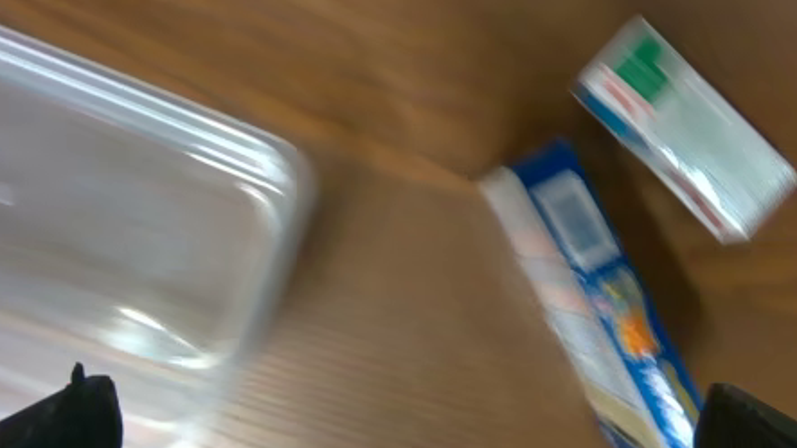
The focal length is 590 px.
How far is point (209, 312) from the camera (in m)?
0.307
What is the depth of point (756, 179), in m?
0.313
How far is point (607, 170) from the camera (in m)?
0.334
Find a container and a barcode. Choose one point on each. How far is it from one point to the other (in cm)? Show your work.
Container: pixel (71, 213), depth: about 30.4 cm
Barcode: pixel (565, 200), depth: about 22.7 cm
Gap in the image plane: about 23.7 cm
Depth gap = 30.4 - 22.7 = 7.7 cm
Distance = sqrt(gap in the image plane^2 + depth gap^2) = sqrt(23.7^2 + 7.7^2) = 24.9 cm
